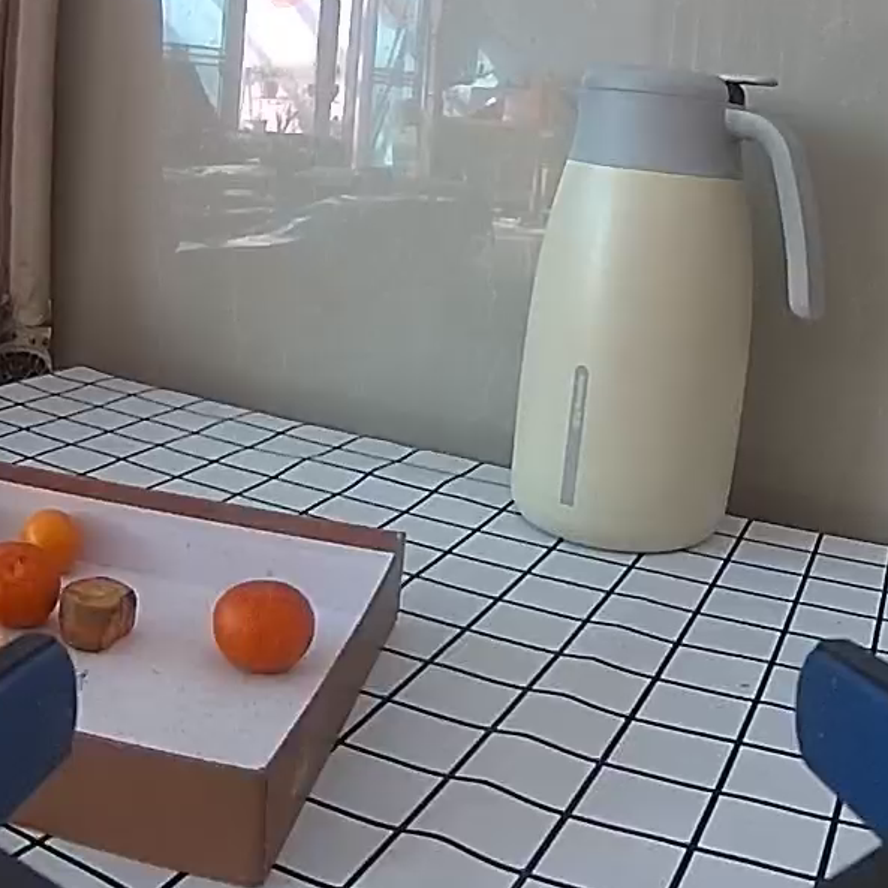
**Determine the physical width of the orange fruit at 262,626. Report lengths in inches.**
1.6

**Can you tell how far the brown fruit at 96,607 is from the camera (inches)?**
17.9

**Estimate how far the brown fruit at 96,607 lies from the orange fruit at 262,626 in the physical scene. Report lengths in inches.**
2.9

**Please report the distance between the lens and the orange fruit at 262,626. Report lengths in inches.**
17.7

